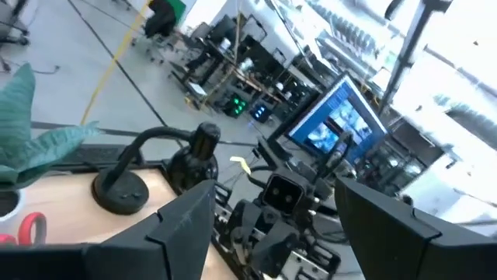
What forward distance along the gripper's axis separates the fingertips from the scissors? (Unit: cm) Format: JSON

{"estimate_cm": 14.9}

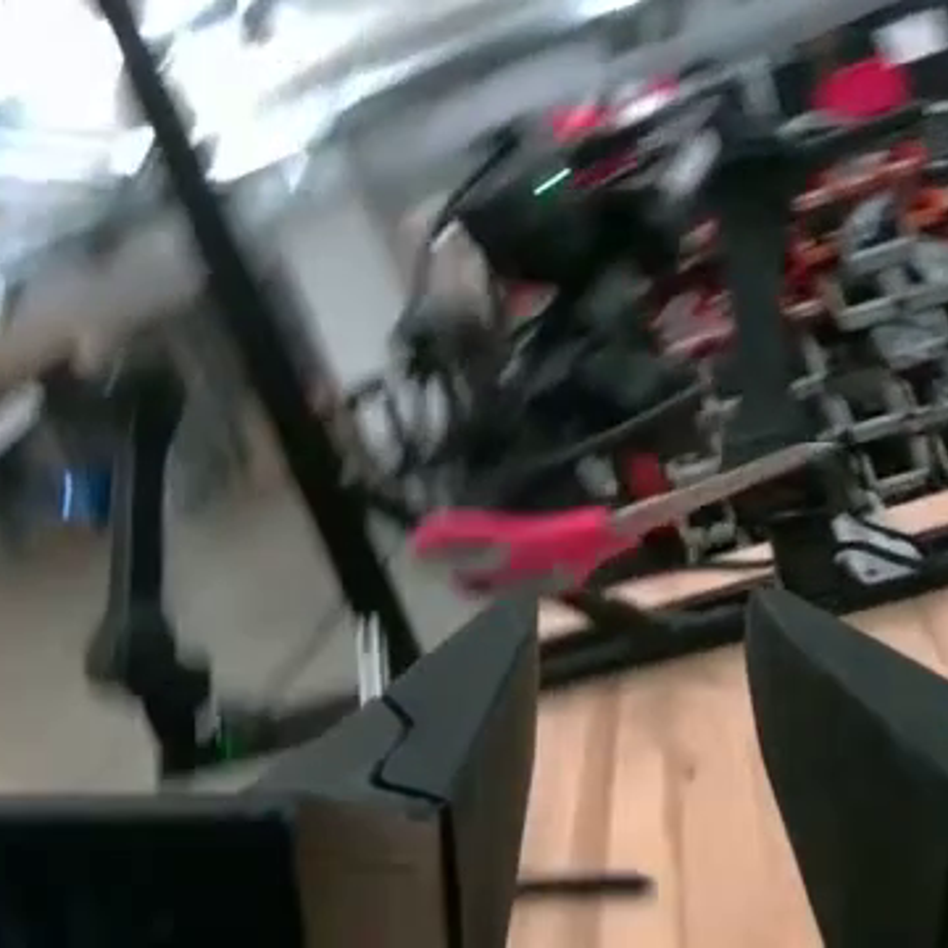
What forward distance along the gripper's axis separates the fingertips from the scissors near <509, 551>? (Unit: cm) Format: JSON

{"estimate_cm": 26.0}

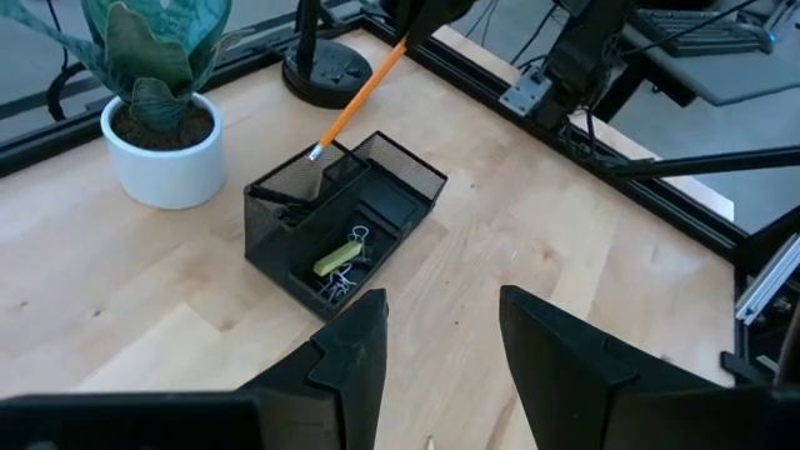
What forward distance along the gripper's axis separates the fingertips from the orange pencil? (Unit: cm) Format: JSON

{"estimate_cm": 22.8}

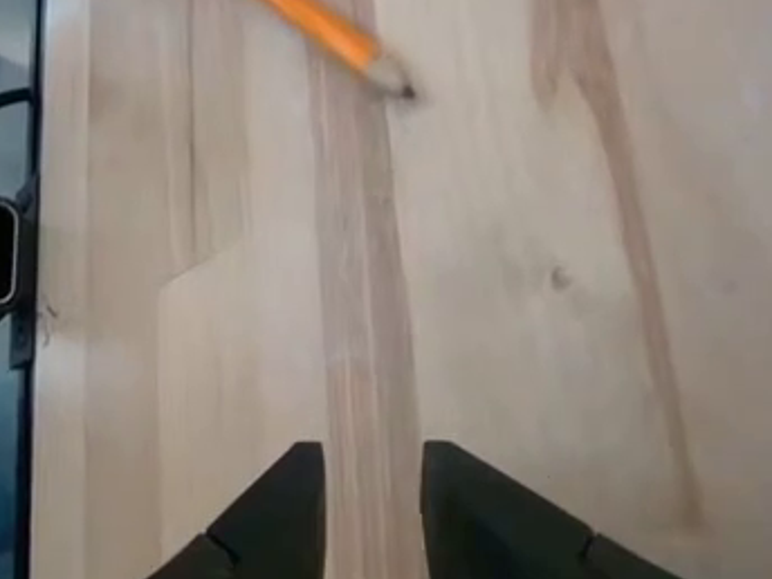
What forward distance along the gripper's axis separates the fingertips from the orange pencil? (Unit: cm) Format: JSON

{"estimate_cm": 9.4}

